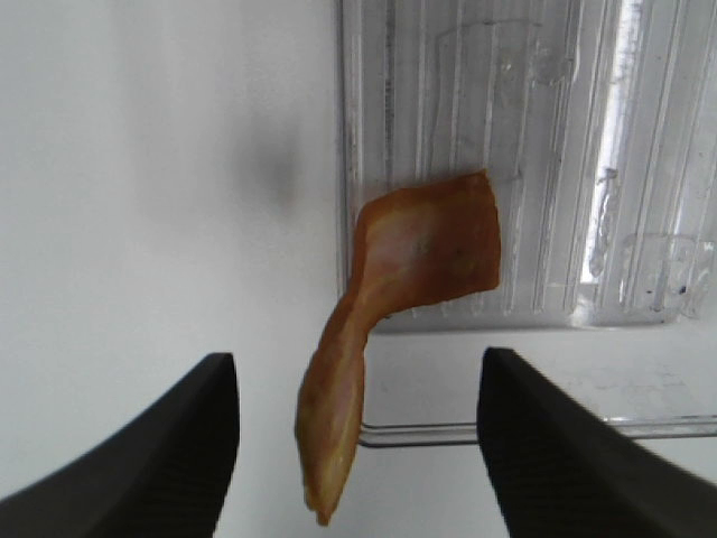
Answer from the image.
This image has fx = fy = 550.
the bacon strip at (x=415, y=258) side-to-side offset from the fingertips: right by 21 millimetres
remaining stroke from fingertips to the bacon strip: 73 millimetres
